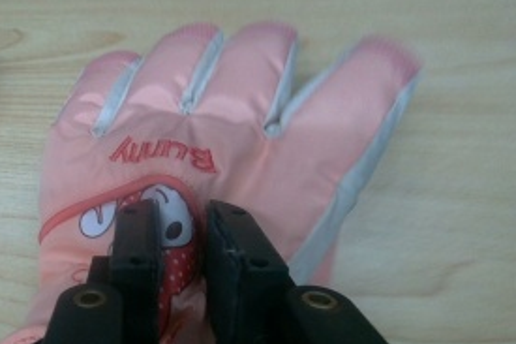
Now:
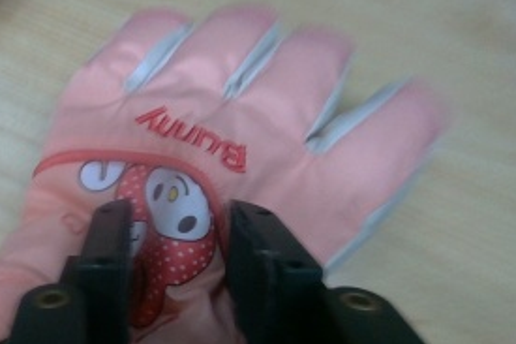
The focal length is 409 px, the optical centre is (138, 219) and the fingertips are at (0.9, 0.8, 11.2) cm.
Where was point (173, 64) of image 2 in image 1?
[129, 99]
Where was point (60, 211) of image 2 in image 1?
[70, 268]
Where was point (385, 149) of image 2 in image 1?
[344, 110]
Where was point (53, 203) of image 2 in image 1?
[63, 263]
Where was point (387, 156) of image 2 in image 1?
[347, 117]
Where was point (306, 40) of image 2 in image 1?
[246, 39]
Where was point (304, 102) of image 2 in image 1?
[256, 94]
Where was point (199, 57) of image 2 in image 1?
[151, 85]
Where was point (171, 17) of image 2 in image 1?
[121, 59]
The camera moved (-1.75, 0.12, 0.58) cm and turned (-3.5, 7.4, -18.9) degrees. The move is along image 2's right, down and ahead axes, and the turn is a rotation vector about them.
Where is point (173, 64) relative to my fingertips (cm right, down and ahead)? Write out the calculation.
Same point in image 1: (129, 99)
Lens distortion: small
With the camera's turn undone = (129, 99) rotated by (3.5, -7.4, 18.9) degrees = (121, 66)
Shift in x = 121 - 173 = -52 px
Pixels from centre = 121 - 138 = -17 px
Depth = (focal length * move right - pixels from centre * move ahead) / shift = (409 * (-1.75) - (-17) * 0.58) / (-52) = (-715.75 - (-9.86)) / (-52) = -705.89 / (-52) = 13.6 cm
Right of the camera = (x - centre x) * depth / focal length = (173 - 138) * 13.6 / 409 = 1.2 cm
Down from the camera = (y - centre y) * depth / focal length = (64 - 219) * 13.6 / 409 = -5.2 cm
Offset = (right, down, depth) - fingertips = (1.2, -5.2, 13.6) - (0.9, 0.8, 11.2) = (0.3, -6.0, 2.4) cm
Would closing now pinch that exact spot? no
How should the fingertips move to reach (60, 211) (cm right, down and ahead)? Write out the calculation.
Same point in image 1: (70, 268)
Lens distortion: small
With the camera's turn undone = (70, 268) rotated by (3.5, -7.4, 18.9) degrees = (7, 210)
Shift in x = 7 - 60 = -53 px
Pixels from centre = 7 - 138 = -131 px
Depth = (focal length * move right - pixels from centre * move ahead) / shift = (409 * (-1.75) - (-131) * 0.58) / (-53) = (-715.75 - (-75.98)) / (-53) = -639.77 / (-53) = 12.1 cm
Right of the camera = (x - centre x) * depth / focal length = (60 - 138) * 12.1 / 409 = -2.3 cm
Down from the camera = (y - centre y) * depth / focal length = (211 - 219) * 12.1 / 409 = -0.2 cm
Offset = (right, down, depth) - fingertips = (-2.3, -0.2, 12.1) - (0.9, 0.8, 11.2) = (-3.2, -1.0, 0.9) cm
Would closing now pinch that exact spot? maybe
